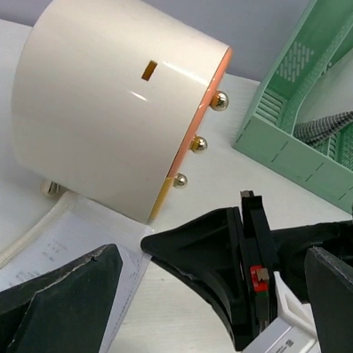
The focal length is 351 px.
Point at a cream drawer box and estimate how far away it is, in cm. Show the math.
Pixel: (115, 113)
Edge pixels: (20, 54), (193, 137)
Size in the image = √((193 − 20)² + (137 − 54)²) = 192 px
Actual size ≈ 17.0 cm
Depth = focal length × actual size ÷ size in the image = 351 × 17.0 ÷ 192 = 31.1 cm
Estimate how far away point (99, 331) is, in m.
0.129
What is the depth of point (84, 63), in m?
0.316
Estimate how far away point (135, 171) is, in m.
0.348
